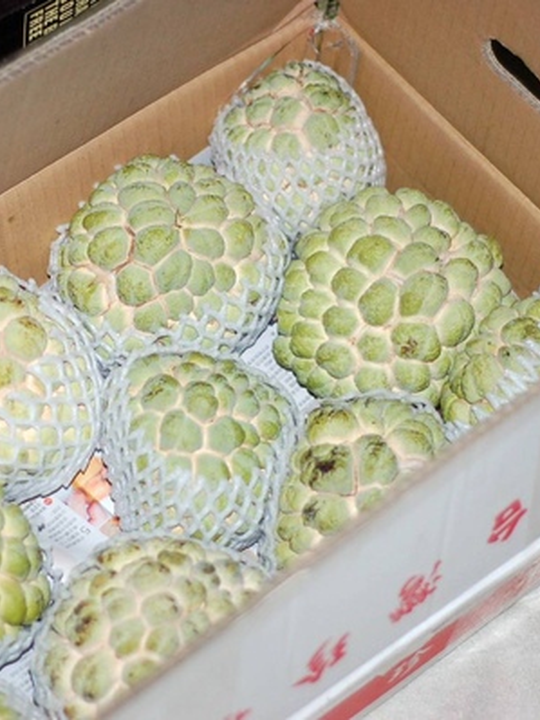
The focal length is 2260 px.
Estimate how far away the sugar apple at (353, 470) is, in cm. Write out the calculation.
Edges: (260, 553), (435, 411)
Real size: about 10.6 cm
Size in pixels = sqrt((435 - 260)^2 + (553 - 411)^2) = 225 px
Distance = focal length * real size / size in pixels = 2260 * 10.6 / 225 = 106.5 cm
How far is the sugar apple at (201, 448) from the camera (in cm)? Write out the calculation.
Edges: (201, 350), (201, 540)
Real size: about 8.9 cm
Size in pixels = 540 - 350 = 190 px
Distance = focal length * real size / size in pixels = 2260 * 8.9 / 190 = 105.9 cm
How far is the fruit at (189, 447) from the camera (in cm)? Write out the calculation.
Edges: (200, 350), (202, 540)
Real size: about 8.9 cm
Size in pixels = sqrt((202 - 200)^2 + (540 - 350)^2) = 190 px
Distance = focal length * real size / size in pixels = 2260 * 8.9 / 190 = 105.9 cm
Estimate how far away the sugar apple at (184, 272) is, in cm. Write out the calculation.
Edges: (50, 260), (290, 260)
Real size: about 11.8 cm
Size in pixels = 290 - 50 = 240 px
Distance = focal length * real size / size in pixels = 2260 * 11.8 / 240 = 111.1 cm
